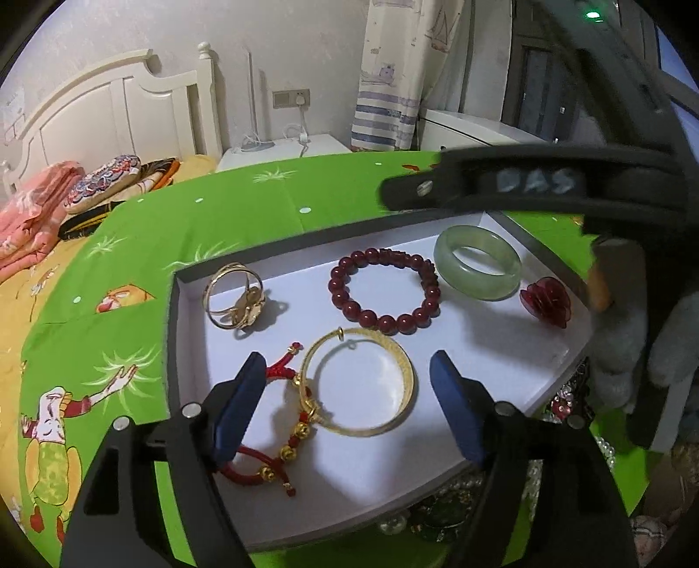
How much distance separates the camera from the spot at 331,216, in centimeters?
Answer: It's roughly 27.0 cm from the lens.
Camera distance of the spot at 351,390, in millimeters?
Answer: Maybe 137 mm.
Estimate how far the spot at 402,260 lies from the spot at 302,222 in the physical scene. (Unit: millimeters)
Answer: Straight line: 112 mm.
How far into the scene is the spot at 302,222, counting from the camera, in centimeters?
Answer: 25.9 cm, roughly.
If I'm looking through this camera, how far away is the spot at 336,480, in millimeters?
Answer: Approximately 102 mm.
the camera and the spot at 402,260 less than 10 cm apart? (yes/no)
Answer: no
